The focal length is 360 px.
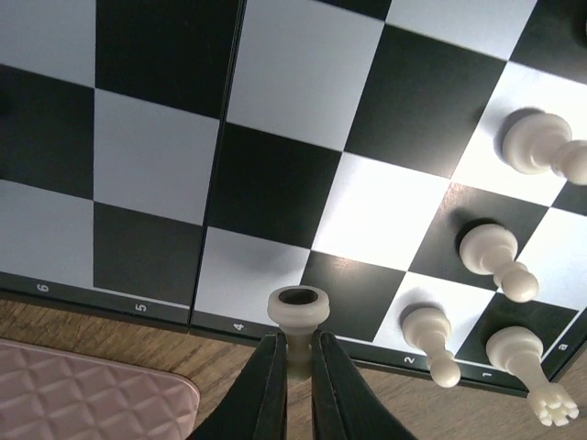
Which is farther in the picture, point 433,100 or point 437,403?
point 437,403

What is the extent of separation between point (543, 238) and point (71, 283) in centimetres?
14.9

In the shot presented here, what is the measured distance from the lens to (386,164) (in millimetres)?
98

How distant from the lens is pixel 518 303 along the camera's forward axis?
0.119 meters

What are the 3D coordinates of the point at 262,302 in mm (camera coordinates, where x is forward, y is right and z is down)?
(119, -11, 26)

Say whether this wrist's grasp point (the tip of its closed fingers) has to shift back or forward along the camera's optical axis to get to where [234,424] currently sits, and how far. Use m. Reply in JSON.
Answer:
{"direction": "back", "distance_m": 0.040}

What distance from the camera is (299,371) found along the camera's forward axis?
0.301ft

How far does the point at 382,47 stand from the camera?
0.084m

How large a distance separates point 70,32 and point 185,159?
0.038 m

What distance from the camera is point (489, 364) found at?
13.2 cm

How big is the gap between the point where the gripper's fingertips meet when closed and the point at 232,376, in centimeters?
7.7

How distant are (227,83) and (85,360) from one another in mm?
128

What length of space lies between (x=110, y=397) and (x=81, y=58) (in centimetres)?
11.9

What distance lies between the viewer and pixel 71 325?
0.475ft

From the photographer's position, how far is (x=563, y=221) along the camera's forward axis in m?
0.105

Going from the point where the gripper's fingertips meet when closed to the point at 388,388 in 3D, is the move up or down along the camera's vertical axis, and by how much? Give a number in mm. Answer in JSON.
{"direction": "down", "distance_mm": 40}

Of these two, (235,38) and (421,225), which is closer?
(235,38)

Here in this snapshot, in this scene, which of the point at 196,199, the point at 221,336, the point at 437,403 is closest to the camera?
the point at 196,199

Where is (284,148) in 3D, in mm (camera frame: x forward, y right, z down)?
(96, -3, -20)

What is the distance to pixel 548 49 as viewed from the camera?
85mm

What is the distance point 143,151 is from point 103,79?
0.019 metres

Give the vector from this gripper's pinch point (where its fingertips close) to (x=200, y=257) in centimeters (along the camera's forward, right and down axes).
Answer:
(1.6, -3.1, -2.4)

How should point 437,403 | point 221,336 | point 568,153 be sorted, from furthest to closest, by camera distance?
point 437,403, point 221,336, point 568,153

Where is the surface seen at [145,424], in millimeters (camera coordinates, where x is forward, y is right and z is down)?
(132, -56, 75)

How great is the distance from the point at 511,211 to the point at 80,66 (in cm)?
12.2

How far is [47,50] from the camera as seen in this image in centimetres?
8.5

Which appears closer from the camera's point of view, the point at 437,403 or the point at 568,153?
the point at 568,153
